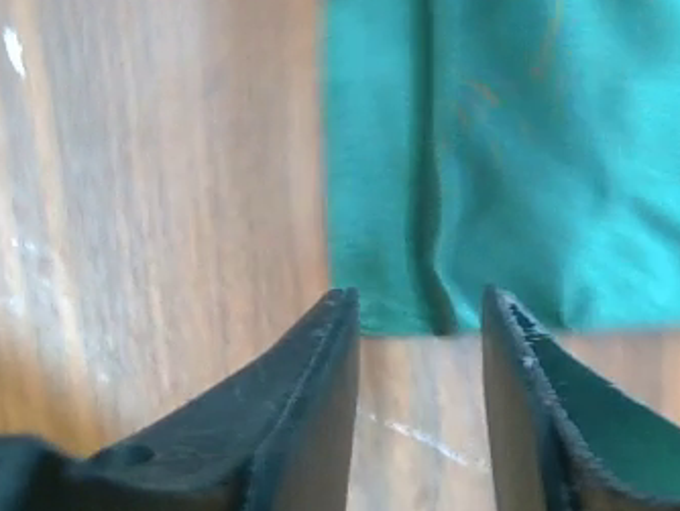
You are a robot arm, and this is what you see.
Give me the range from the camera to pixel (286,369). around 10.4 cm
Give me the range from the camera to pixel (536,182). around 23.8 cm
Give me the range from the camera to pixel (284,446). around 7.9 cm
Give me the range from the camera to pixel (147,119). around 22.9 cm
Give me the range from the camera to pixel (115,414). around 23.3 cm
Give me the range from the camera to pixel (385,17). around 23.1 cm
